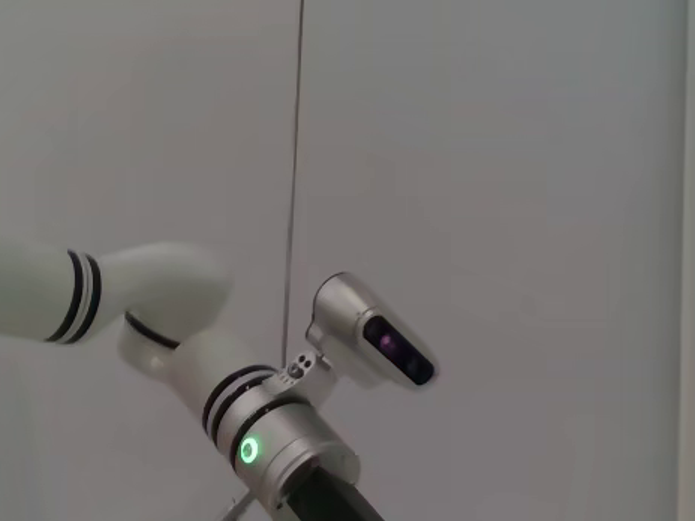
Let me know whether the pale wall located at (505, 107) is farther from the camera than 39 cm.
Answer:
yep
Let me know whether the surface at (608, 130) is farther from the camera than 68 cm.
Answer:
yep
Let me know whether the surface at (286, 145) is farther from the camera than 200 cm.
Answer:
nope
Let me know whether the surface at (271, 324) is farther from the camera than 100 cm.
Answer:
nope
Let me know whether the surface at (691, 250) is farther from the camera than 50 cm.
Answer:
yep
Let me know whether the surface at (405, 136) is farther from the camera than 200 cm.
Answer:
nope
